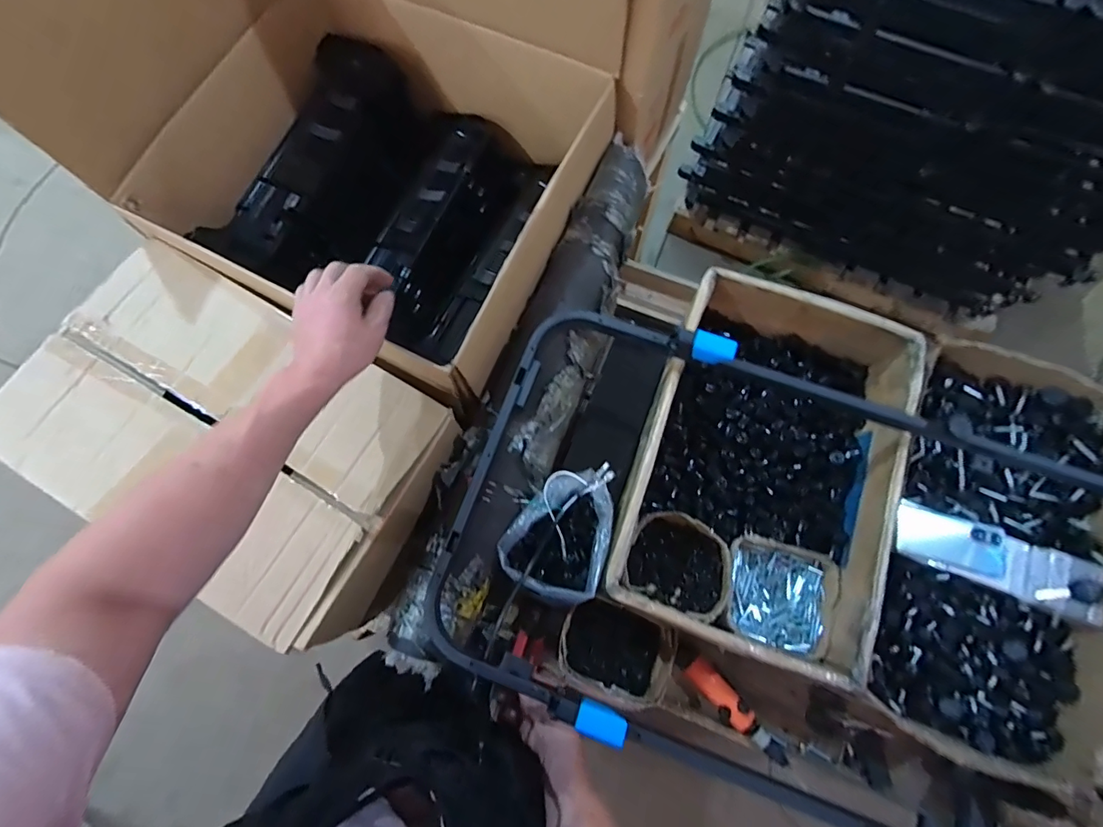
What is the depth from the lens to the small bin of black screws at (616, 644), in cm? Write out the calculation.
Edges: (560, 631), (670, 679)
True size parallel to the image plane ≈ 18.3 cm
Size in the image = √((670 - 560)² + (679 - 631)²) = 120 px
Focal length ≈ 480 px
Depth = focal length · true size / size in the image = 480 · 18.3 / 120 = 73.2 cm
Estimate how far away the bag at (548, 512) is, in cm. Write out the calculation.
Edges: (556, 471), (556, 605)
True size parallel to the image plane ≈ 18.3 cm
Size in the image = 605 - 471 = 134 px
Depth = focal length · true size / size in the image = 480 · 18.3 / 134 = 65.6 cm
